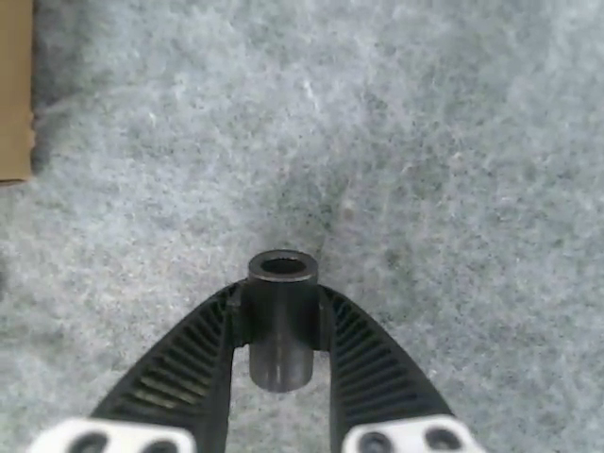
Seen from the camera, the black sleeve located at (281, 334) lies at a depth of 12 centimeters.
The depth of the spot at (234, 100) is 13 centimeters.
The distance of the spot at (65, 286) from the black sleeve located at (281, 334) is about 8 centimeters.
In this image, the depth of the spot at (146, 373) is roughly 9 centimeters.
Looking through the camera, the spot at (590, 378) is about 15 centimeters away.
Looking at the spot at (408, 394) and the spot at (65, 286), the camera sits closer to the spot at (408, 394).
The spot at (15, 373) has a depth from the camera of 15 centimeters.
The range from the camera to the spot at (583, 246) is 14 centimeters.
